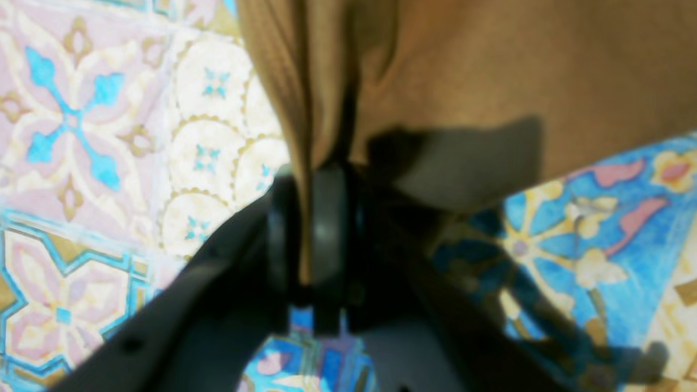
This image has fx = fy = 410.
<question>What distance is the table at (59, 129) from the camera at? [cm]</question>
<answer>16.1</answer>
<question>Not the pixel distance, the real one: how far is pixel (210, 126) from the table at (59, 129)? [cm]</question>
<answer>7.0</answer>
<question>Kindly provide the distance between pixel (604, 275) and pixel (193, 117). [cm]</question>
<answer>15.1</answer>
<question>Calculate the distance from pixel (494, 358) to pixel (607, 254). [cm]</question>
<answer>9.4</answer>
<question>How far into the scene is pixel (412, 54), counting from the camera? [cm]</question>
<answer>12.4</answer>
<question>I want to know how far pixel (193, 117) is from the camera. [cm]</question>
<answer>14.9</answer>
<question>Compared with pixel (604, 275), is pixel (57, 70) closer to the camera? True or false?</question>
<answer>False</answer>
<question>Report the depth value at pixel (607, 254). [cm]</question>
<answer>13.4</answer>
